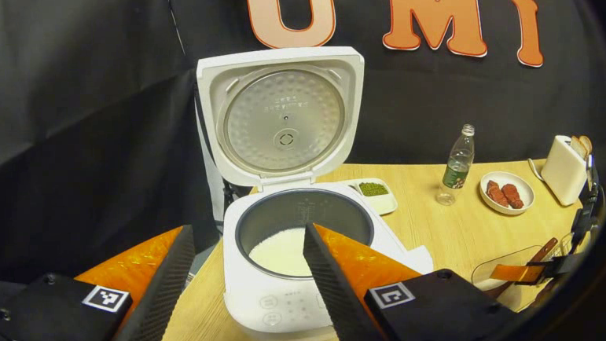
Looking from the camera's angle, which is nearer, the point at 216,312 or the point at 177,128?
the point at 216,312

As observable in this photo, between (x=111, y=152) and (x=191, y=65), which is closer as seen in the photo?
(x=111, y=152)

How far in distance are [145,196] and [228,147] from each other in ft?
1.801

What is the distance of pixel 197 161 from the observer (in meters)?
1.086

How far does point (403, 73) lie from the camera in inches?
26.29

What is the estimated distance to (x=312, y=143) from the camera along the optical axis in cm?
44.0

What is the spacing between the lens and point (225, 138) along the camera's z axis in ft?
1.266

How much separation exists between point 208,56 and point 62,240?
35.55 inches

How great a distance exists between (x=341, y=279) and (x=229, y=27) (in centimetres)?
96.8

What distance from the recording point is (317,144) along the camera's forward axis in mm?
443

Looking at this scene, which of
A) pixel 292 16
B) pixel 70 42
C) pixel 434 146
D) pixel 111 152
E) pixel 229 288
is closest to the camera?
pixel 229 288

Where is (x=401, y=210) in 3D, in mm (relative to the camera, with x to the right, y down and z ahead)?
(246, 117, 588)

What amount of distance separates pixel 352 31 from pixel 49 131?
0.874m

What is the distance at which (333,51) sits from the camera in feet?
1.060

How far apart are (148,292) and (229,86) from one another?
1.060 ft

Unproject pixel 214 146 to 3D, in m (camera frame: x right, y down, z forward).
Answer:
(-0.143, -0.043, 0.388)

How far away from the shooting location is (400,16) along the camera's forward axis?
0.569 m

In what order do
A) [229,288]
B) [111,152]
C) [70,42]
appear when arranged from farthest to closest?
[111,152]
[70,42]
[229,288]

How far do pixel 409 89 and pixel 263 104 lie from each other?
1.753 ft

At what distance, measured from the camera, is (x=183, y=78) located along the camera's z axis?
34.49 inches

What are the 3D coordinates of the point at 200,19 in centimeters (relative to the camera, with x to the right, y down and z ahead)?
(-37.4, -66.2, 74.3)

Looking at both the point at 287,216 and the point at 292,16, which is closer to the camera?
the point at 287,216

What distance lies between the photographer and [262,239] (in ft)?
1.549
